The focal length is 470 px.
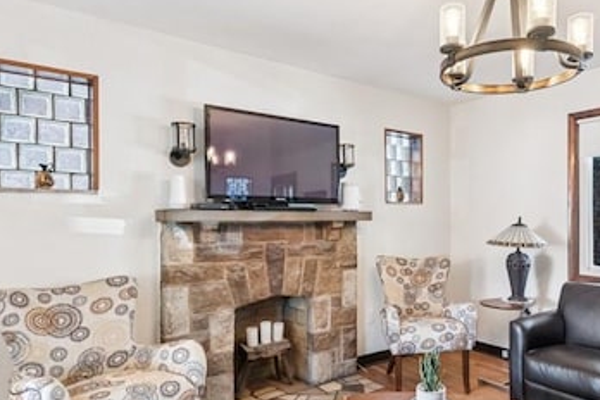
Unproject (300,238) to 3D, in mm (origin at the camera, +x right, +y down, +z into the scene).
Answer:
(35, 300, 3703)

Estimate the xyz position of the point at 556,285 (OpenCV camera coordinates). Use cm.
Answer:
(218, 73, 368)

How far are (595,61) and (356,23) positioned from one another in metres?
1.95

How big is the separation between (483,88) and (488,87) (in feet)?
0.10

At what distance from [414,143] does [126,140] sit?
8.59 ft

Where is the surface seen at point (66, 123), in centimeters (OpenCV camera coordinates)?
(-133, -45, 309)

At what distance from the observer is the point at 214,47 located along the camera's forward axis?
140 inches

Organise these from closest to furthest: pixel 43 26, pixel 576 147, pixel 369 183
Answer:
pixel 43 26 → pixel 576 147 → pixel 369 183

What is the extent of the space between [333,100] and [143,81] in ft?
4.92

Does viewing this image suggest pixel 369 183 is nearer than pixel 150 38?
No

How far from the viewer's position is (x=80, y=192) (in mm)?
3064

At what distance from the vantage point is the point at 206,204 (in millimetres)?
3385

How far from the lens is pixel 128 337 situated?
2.83 m

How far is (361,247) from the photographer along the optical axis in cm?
416

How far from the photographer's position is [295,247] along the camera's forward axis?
145 inches

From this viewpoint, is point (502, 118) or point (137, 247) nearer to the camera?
point (137, 247)

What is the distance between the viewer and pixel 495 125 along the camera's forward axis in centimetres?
432

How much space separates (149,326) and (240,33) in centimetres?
200

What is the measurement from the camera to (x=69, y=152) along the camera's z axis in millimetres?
3096

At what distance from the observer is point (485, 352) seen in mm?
4338

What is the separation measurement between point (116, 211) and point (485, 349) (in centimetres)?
343

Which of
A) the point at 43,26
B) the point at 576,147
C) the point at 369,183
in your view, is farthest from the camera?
the point at 369,183
